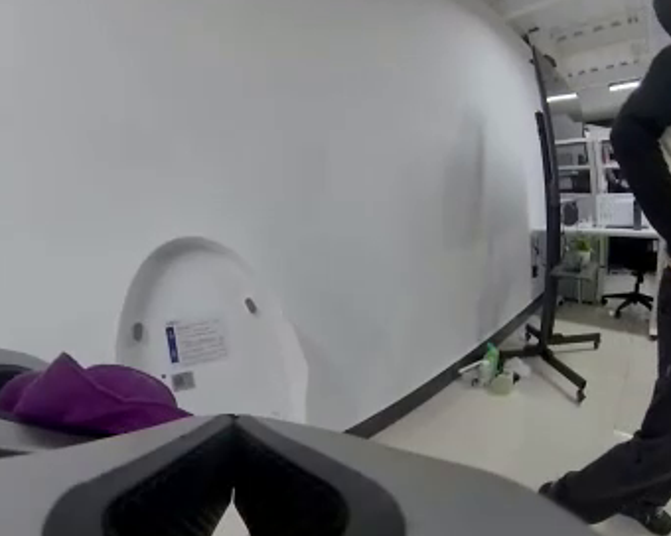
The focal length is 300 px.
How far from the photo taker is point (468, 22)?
1.928 meters

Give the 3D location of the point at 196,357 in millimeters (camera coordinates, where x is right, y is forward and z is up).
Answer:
(-292, 585, -202)

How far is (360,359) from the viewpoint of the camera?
4.163 ft

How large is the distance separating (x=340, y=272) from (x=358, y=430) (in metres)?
0.758

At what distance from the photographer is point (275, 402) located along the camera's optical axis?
0.699m

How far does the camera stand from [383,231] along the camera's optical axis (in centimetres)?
128.6

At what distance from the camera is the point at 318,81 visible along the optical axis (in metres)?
1.009

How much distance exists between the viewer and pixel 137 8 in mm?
557

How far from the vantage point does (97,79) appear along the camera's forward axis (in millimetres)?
523

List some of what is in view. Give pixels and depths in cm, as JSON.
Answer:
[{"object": "cloth", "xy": [85, 395], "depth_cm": 9.6}, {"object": "lid", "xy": [208, 335], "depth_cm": 61.0}]

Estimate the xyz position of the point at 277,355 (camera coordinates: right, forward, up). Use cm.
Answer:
(-13.4, 70.6, -21.5)

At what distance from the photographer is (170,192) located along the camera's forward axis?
0.697 meters

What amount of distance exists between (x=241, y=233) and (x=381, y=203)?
646mm

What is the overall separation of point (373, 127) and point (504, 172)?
1.479 metres

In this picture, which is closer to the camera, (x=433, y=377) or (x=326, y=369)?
(x=326, y=369)

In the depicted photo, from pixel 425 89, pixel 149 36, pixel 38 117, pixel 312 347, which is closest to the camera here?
pixel 38 117

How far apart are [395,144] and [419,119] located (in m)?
0.268

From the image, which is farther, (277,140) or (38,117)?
(277,140)
